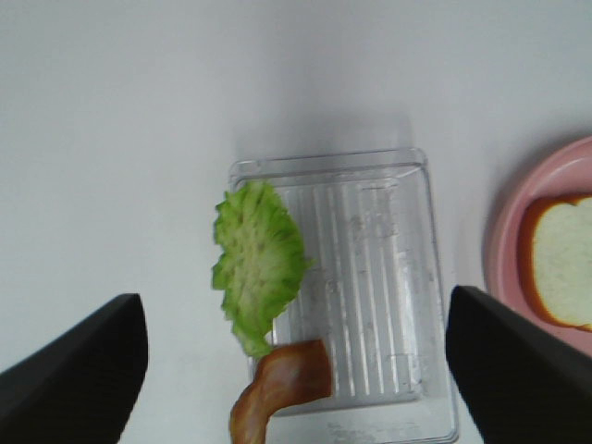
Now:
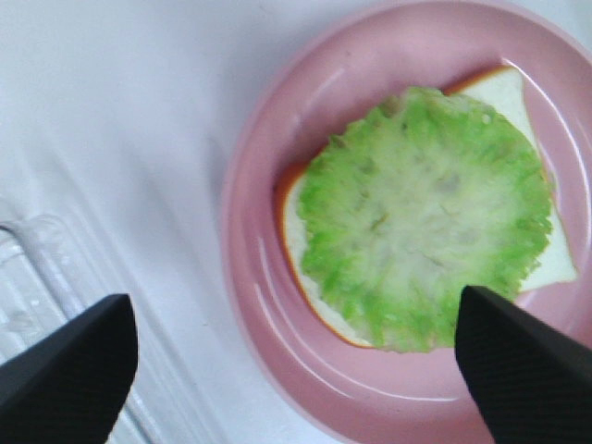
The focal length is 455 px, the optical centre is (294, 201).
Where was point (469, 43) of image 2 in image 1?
out of view
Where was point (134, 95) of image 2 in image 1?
[470, 129]
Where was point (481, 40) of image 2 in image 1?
out of view
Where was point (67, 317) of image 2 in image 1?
[382, 237]
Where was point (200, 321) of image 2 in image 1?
[451, 272]
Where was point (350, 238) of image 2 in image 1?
[577, 252]
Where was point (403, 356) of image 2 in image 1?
hidden
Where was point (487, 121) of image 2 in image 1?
out of view
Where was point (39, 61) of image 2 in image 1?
[431, 94]
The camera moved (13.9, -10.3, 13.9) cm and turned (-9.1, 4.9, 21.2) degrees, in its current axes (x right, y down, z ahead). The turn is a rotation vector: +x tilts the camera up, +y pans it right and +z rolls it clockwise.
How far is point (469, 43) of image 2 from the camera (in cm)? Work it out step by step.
Same point in image 1: out of view, so can't triangulate
Depth ≈ 21.3 cm
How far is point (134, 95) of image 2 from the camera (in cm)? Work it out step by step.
Same point in image 1: (470, 129)
Lens distortion: small
With the camera's turn undone = (470, 129) rotated by (9.1, -4.9, -21.2) degrees = (383, 3)
Parallax in x = 383 - 134 = 249 px
Pixels from centre = 383 - 294 = 89 px
Depth = (focal length · move right - pixels from centre · move ahead) / parallax = (455 · 13.9 - 89 · 13.9) / 249 = (6324.5 - 1237.1) / 249 = 5087.4 / 249 = 20.4 cm
